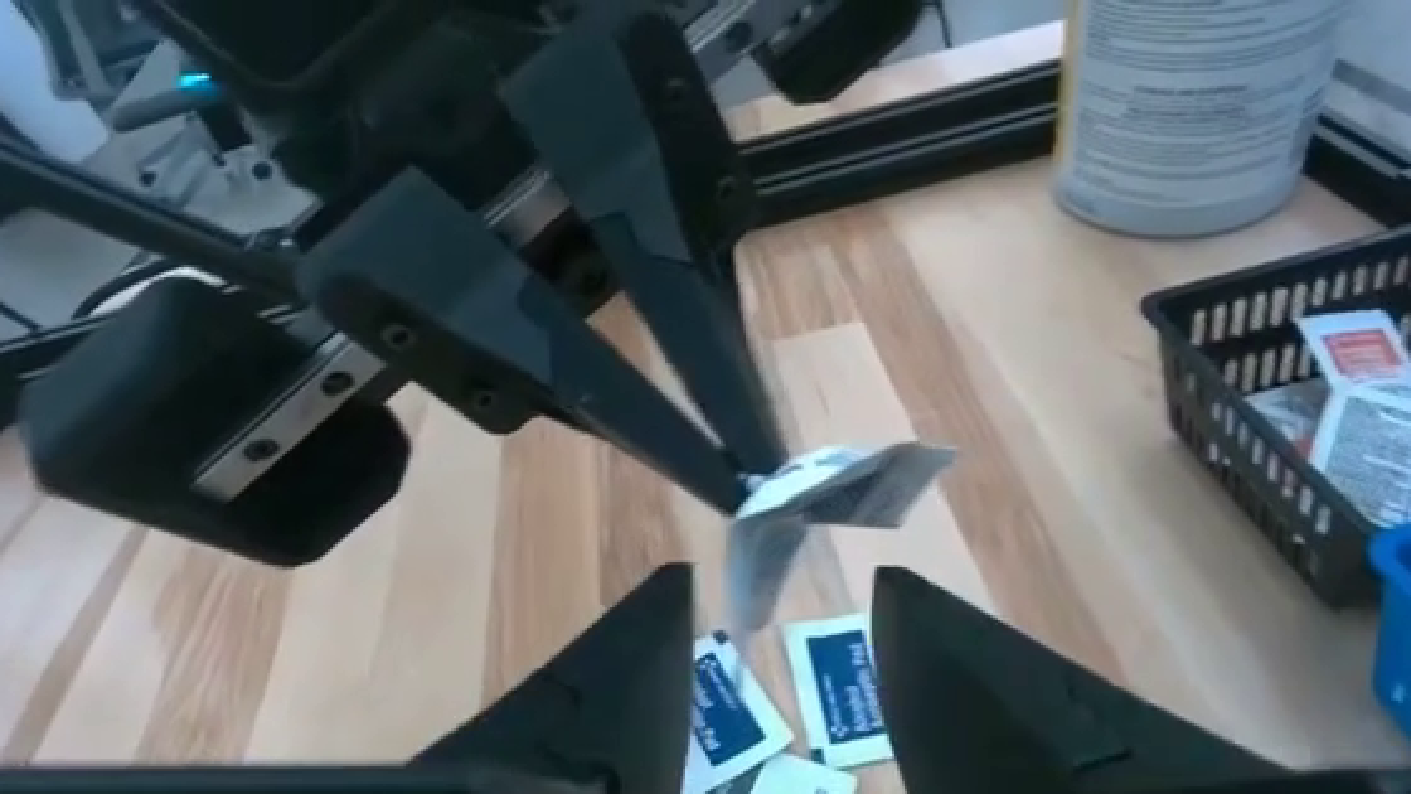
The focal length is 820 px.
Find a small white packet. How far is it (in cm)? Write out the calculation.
Pixel: (832, 644)
Edges: (825, 622), (850, 763)
Size in pixels = √((850 - 825)² + (763 - 622)²) = 143 px
Actual size ≈ 4.6 cm
Distance = focal length × actual size / size in pixels = 820 × 4.6 / 143 = 26.4 cm
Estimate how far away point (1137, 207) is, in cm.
37.5
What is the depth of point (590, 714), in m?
0.066
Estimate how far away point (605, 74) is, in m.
0.138
